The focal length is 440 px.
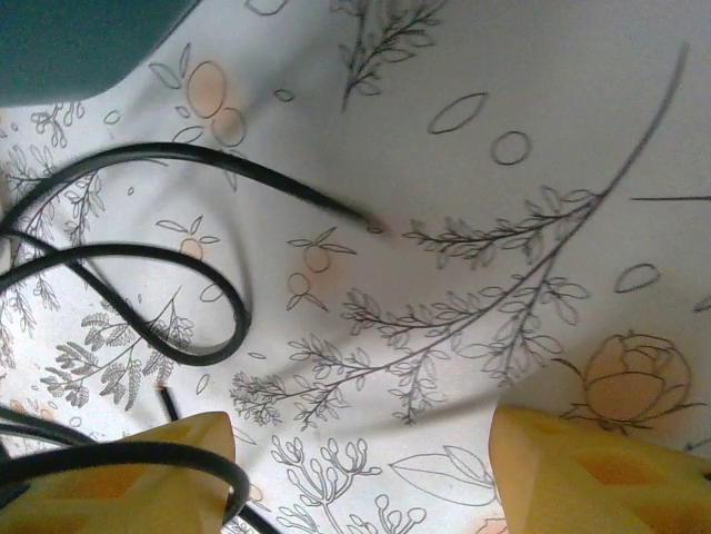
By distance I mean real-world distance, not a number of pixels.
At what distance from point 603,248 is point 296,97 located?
6.5cm

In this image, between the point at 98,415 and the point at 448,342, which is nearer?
the point at 448,342

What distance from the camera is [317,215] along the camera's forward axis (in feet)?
0.317

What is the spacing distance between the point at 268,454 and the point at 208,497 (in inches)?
2.10

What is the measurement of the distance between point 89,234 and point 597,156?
0.141 meters

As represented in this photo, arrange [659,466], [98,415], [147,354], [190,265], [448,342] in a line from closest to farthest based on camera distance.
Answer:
[659,466] → [448,342] → [190,265] → [147,354] → [98,415]

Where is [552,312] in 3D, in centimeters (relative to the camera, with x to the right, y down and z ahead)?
(3.6, 0.8, 8.0)

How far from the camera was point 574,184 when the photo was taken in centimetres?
7.2

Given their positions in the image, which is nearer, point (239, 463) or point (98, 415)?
point (239, 463)

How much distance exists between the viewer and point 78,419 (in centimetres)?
18.0

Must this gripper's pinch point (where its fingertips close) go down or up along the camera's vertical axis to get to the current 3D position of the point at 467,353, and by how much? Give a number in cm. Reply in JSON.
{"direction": "up", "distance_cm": 1.8}

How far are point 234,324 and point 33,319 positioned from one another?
108 mm

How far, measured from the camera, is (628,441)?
0.240 ft

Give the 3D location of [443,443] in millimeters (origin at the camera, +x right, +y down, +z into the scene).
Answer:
(20, 41, 101)

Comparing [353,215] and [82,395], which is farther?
[82,395]

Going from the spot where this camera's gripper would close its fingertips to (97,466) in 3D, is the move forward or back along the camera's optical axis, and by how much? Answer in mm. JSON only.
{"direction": "back", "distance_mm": 26}

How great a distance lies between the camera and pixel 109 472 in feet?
0.235

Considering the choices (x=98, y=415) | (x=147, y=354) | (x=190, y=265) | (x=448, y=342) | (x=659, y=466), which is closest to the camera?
(x=659, y=466)

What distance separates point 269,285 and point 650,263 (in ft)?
0.264

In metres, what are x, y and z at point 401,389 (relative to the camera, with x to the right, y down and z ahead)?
(0.010, 0.029, 0.101)

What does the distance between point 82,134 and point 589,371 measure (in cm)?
14.2

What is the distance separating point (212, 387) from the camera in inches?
5.22

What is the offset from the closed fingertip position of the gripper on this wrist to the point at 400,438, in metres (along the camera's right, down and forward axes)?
(0.009, 0.006, 0.013)

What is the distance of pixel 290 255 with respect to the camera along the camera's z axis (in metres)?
0.103

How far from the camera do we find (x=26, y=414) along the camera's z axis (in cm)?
20.1

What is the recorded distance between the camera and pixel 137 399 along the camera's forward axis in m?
0.154

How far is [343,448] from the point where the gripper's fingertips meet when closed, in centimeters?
2.6
